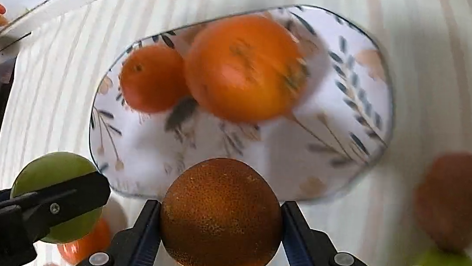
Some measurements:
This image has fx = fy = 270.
Assuming grippers parked at each side edge of the image and the closer one picks things up, will the left gripper pick up the green apple?
A) yes
B) no

A) yes

Moving from the green apple to the larger orange at (244, 67), does the horizontal pixel coordinate increase?
A) no
B) yes

B) yes

In top-left-origin pixel coordinates, would checking whether the y of the green apple is below the y of the orange fruit at (84, 245) numerically return true?
A) yes
B) no

A) yes

Which direction should a lid resting on the larger orange at (244, 67) be shifted in the image to cover the orange fruit at (84, 245) instead, left or right?
A) right
B) left

B) left

If only the right half of the picture were blacked out, would the floral plate at (363, 120) be mostly blacked out too?
A) no
B) yes

B) yes

Which way should the gripper drift, right or left, to bump into the floral plate at (363, 120)?
A) left
B) right

B) right

